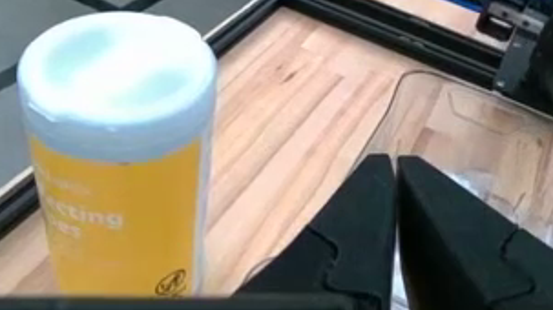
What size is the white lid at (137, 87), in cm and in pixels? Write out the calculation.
Physical span ≈ 10.0 cm
Edges: (19, 87), (214, 87)
Apparent span = 214 - 19 = 195 px
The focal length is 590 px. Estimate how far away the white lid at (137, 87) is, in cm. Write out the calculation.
Depth = focal length · physical span / apparent span = 590 · 10.0 / 195 = 30.3 cm
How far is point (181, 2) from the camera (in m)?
2.351
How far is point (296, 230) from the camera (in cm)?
52.6
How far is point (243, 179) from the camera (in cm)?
55.9
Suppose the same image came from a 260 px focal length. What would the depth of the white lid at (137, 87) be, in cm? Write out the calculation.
Depth = focal length · physical span / apparent span = 260 · 10.0 / 195 = 13.3 cm
